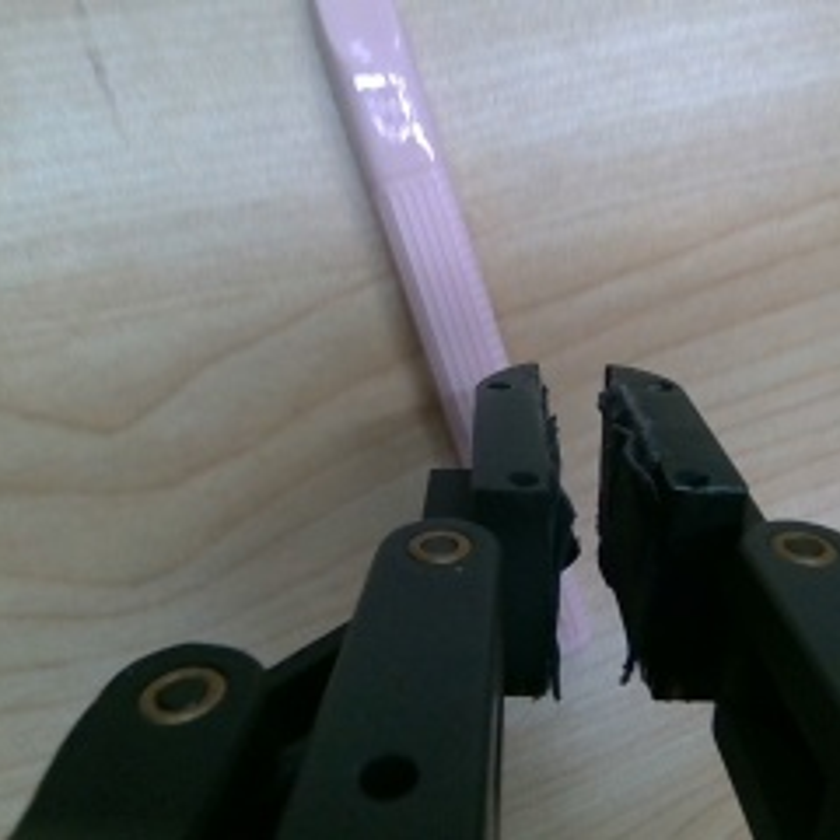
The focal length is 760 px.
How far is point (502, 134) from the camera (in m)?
0.121
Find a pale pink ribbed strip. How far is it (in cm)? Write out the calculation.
Position in the image: (365, 43)
Edge pixels: (387, 234), (461, 210)
Size in the image = √((461 − 387)² + (234 − 210)²) = 78 px
True size ≈ 1.2 cm
Depth = focal length × true size / size in the image = 760 × 1.2 / 78 = 11.7 cm
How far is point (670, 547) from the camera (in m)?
0.077
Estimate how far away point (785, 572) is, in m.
0.068
